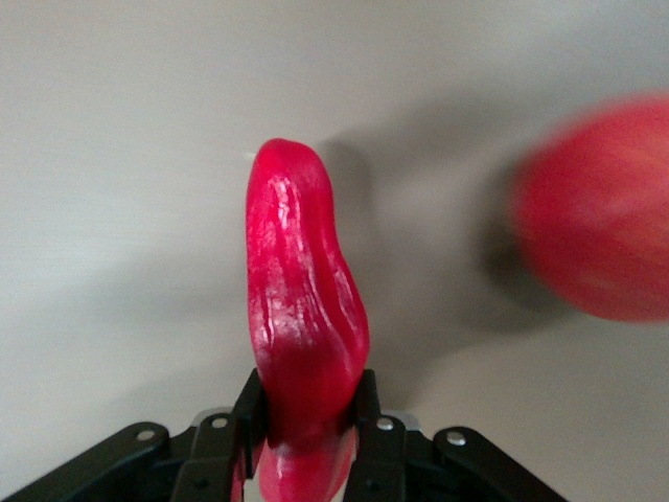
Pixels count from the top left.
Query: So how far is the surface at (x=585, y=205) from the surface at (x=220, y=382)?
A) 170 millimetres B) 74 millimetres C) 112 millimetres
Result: A)
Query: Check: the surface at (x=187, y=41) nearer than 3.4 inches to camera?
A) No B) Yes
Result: A)
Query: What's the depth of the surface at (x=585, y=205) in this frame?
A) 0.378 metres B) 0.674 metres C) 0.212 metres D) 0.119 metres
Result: D)
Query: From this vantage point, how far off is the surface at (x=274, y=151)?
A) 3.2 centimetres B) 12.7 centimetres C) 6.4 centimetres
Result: B)
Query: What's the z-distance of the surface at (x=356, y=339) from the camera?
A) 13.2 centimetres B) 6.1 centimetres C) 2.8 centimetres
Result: A)
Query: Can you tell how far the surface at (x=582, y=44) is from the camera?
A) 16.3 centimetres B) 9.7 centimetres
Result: A)
